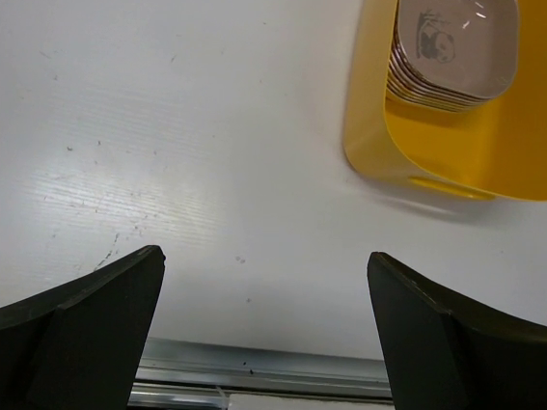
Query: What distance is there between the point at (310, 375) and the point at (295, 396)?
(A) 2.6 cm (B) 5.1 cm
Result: (A)
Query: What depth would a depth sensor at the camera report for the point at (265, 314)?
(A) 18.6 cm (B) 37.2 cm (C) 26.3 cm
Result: (B)
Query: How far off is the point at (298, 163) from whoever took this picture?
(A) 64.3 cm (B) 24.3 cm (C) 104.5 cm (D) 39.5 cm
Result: (D)
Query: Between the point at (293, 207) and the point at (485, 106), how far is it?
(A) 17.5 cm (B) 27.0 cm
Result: (B)
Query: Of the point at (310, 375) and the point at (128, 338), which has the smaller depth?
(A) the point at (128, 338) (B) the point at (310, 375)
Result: (A)
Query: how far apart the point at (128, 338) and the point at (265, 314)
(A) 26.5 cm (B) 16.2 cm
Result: (A)
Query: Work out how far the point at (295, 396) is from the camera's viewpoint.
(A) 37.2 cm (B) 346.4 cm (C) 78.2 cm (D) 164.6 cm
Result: (A)
